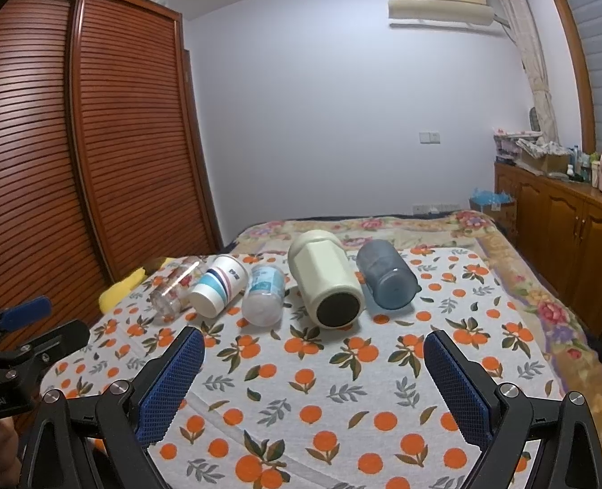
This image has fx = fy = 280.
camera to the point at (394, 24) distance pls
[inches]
64.3 in.
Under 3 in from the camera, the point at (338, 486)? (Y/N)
N.
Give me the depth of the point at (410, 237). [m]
1.230 m.
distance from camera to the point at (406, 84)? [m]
1.832 m.
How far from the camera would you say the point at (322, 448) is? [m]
0.186 m.
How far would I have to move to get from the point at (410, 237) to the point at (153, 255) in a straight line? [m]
1.163 m.
